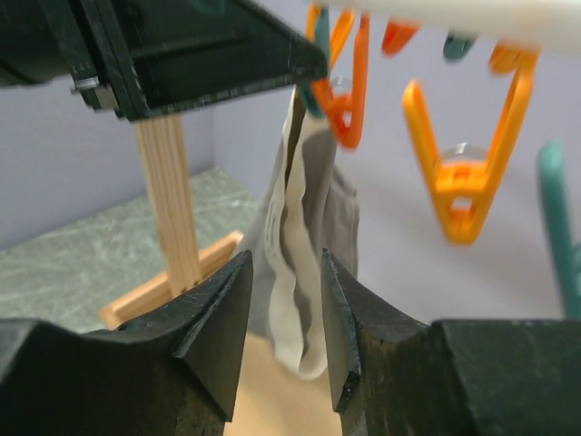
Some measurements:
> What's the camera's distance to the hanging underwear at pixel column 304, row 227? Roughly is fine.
28 cm
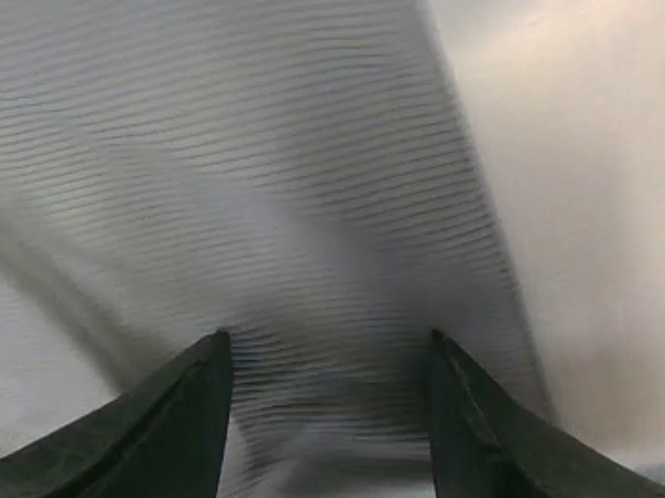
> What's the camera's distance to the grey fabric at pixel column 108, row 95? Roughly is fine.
14 cm
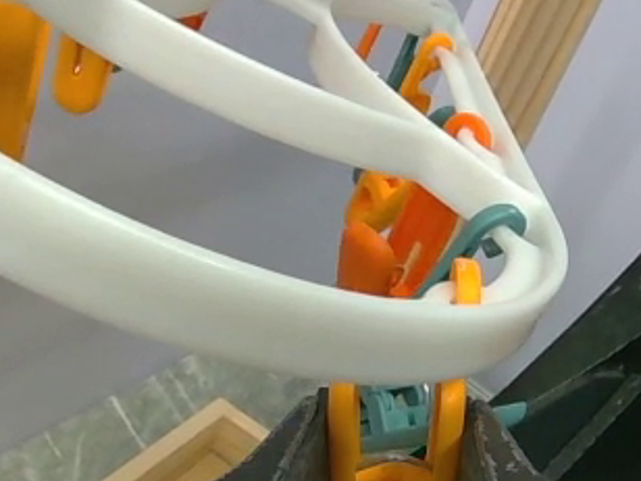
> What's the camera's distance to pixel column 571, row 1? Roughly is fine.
42 cm
